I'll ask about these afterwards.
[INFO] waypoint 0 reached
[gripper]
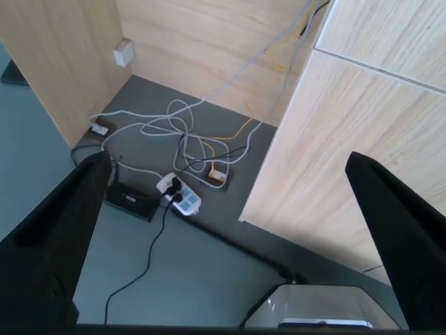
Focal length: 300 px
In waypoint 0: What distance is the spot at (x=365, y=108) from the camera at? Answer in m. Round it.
0.49 meters
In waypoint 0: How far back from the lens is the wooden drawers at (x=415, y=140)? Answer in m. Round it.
0.50 meters
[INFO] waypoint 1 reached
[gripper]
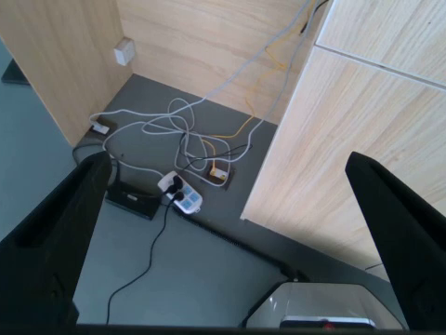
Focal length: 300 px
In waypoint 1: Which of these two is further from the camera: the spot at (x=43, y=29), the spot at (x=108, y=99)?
The spot at (x=108, y=99)
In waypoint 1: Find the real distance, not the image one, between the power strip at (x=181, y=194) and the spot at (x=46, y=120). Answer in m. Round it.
0.60 meters
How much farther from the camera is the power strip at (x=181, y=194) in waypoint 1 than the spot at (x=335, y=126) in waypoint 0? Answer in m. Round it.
0.50 meters
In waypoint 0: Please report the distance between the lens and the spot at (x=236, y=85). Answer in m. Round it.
1.12 meters
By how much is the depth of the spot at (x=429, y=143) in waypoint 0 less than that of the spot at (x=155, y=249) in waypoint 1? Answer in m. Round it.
0.47 meters
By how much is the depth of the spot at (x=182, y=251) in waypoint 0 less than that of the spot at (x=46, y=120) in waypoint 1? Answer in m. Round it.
0.17 meters
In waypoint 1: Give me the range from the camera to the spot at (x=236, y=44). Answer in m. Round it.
0.99 meters
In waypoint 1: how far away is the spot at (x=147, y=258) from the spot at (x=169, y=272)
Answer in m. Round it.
0.08 meters
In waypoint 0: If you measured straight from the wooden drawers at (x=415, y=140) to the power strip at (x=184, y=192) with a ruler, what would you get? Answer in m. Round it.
0.70 meters
